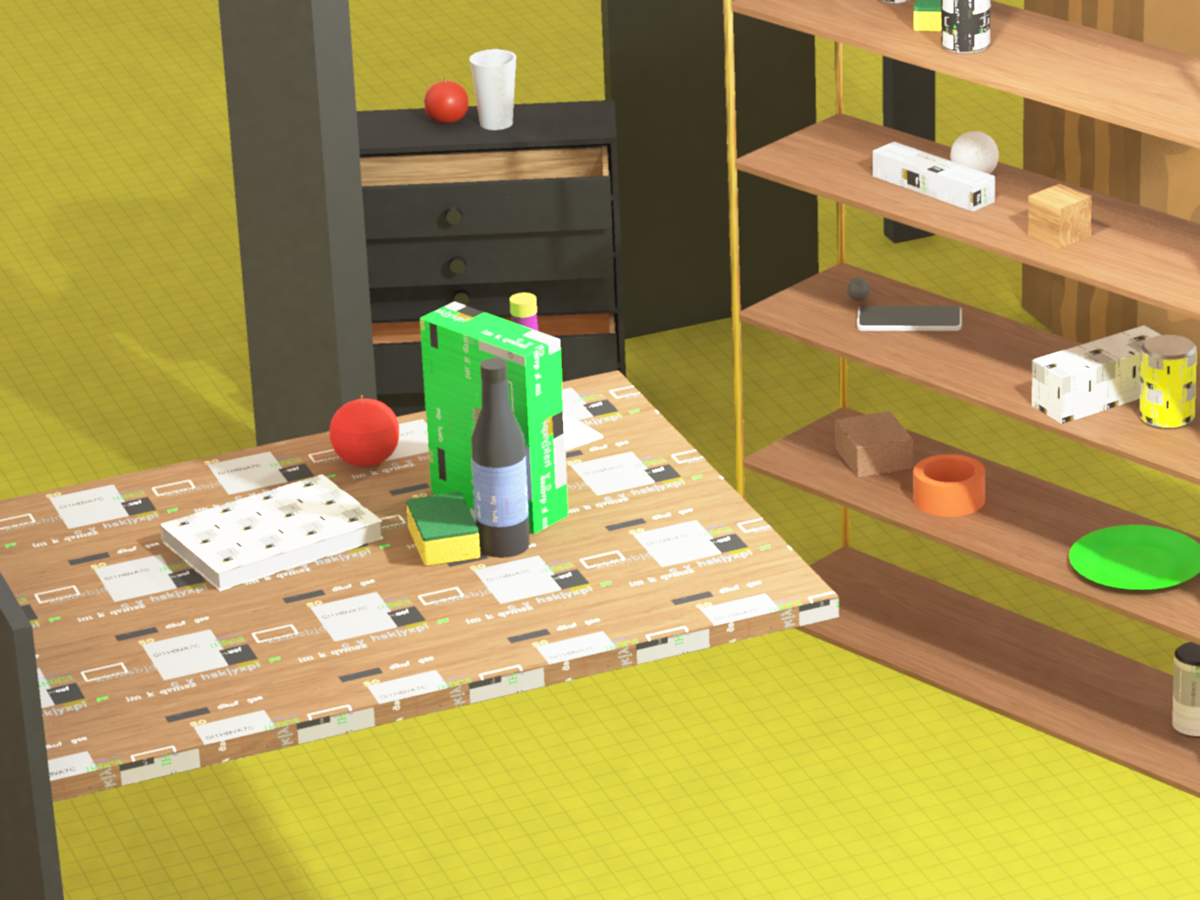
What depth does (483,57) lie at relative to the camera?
651.2 centimetres

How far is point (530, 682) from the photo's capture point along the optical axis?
4419 mm

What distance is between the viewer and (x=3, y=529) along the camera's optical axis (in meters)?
4.747

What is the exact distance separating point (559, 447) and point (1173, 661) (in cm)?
155.5

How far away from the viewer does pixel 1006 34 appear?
5.528m

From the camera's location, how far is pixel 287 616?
14.871ft

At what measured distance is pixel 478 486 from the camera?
4.609 meters

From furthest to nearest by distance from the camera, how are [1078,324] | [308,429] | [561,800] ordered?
1. [1078,324]
2. [308,429]
3. [561,800]

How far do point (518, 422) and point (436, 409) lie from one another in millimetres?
135

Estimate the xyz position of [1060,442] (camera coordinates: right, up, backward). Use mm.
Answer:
(743, 12, -6559)

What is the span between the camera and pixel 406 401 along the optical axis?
21.814ft

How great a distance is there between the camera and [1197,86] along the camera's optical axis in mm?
5333

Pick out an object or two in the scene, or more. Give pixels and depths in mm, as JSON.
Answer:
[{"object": "sponge", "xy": [443, 528], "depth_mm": 4625}, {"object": "box", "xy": [461, 403], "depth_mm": 4689}]

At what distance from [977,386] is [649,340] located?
139.3cm

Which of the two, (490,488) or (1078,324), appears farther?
(1078,324)

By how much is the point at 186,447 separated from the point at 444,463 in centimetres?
198.0

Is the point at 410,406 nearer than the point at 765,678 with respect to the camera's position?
No

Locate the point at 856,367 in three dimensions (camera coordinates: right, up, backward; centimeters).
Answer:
(43.1, 13.9, -683.7)
